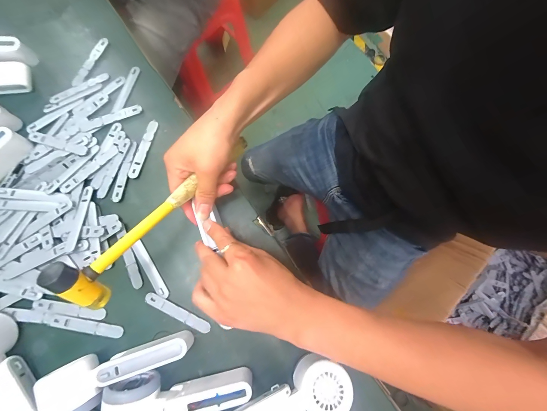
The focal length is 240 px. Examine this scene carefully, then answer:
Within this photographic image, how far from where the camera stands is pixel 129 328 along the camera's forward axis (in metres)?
0.325

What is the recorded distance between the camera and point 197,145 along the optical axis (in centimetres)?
27.9

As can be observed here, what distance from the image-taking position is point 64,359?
12.28 inches

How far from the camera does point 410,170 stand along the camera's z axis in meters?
0.377

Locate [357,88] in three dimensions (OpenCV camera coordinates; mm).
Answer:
(429, -599, 1255)

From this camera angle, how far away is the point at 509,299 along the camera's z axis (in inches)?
25.24

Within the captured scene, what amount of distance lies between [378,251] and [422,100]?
26.9 cm

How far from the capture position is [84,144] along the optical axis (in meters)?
0.363

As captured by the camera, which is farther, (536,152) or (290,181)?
(290,181)

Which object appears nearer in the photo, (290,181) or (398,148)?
(398,148)

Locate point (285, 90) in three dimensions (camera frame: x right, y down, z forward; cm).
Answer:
(1.7, -16.3, 34.7)

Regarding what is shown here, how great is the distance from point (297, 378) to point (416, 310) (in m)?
0.373

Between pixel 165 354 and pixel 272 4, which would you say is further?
pixel 272 4

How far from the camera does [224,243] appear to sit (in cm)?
26.8

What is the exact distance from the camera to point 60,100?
1.239 ft

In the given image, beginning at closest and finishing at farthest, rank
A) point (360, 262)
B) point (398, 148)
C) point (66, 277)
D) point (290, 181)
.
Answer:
point (66, 277) < point (398, 148) < point (360, 262) < point (290, 181)

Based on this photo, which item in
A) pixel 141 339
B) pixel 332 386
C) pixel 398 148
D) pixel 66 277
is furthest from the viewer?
pixel 398 148

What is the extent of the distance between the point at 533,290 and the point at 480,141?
1.966ft

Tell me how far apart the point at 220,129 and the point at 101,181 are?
210 millimetres

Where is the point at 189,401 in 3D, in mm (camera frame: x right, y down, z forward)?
(-94, 219, 272)

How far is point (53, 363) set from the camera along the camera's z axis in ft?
1.019

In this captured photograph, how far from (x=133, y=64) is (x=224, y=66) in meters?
1.029

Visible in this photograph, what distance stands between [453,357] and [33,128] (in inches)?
23.80
